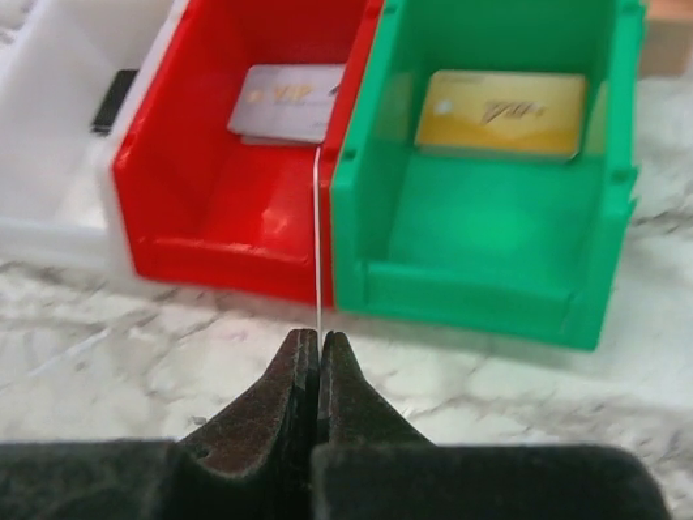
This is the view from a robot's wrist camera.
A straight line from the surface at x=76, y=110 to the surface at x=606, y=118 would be 0.35 meters long.
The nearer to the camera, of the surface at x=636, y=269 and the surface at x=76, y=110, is the surface at x=636, y=269.
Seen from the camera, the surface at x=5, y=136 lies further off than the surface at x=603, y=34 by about 0.06 meters.
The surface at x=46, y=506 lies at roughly 0.03 meters from the camera.
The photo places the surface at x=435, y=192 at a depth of 0.33 meters.
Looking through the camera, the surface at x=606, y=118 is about 0.24 meters away.
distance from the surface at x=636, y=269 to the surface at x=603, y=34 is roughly 0.12 meters
